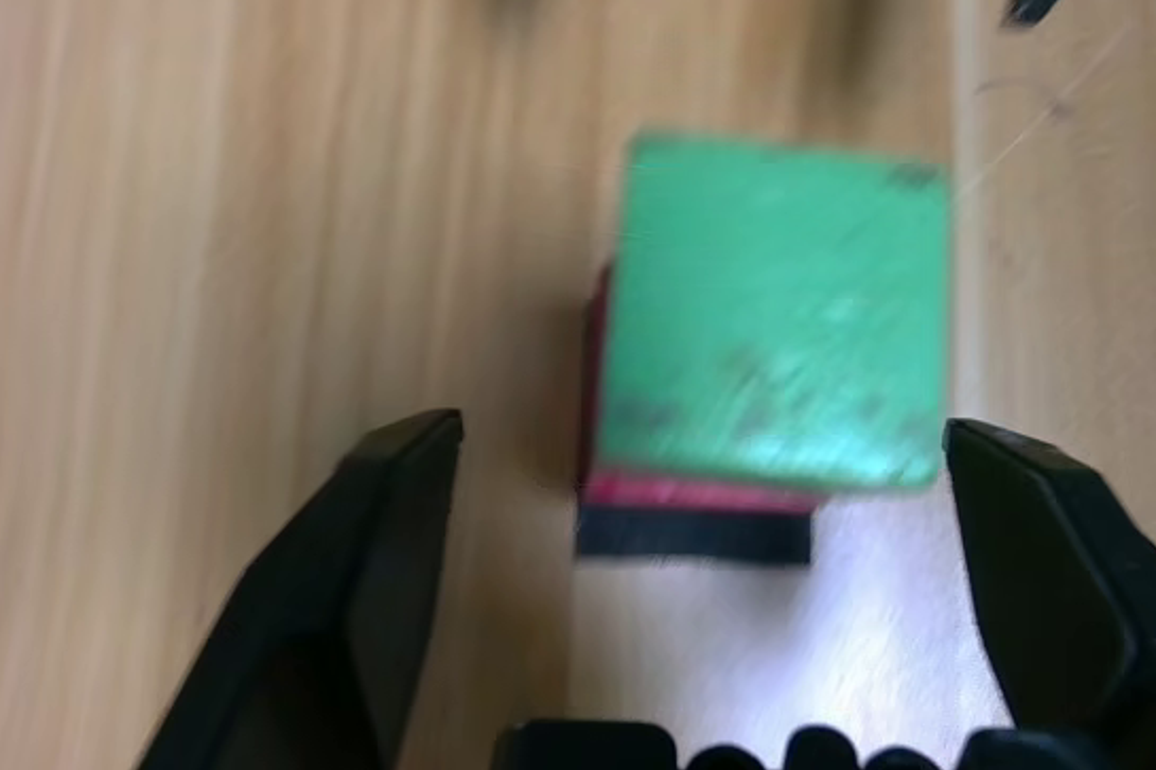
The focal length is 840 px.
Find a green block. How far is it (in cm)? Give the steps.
Position in the image: (779, 327)
Edge pixels: (611, 297), (944, 334)
Size in the image = √((944 − 611)² + (334 − 297)²) = 335 px
Real size ≈ 4.1 cm
Depth = focal length × real size ÷ size in the image = 840 × 4.1 ÷ 335 = 10.3 cm
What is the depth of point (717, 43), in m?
0.191
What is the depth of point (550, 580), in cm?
17.0
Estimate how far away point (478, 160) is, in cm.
18.3
